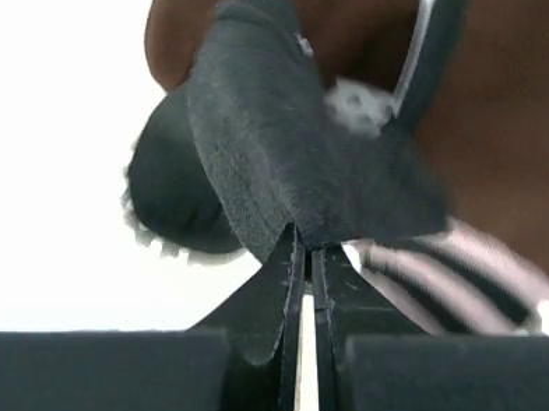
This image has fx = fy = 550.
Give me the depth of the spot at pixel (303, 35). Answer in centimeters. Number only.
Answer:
23.0
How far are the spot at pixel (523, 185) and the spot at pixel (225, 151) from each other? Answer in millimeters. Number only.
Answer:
108
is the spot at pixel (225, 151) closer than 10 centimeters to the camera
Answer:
No
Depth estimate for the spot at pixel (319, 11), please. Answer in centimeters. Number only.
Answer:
22.5
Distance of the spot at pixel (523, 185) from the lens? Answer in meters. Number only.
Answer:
0.192
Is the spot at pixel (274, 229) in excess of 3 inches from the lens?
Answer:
Yes
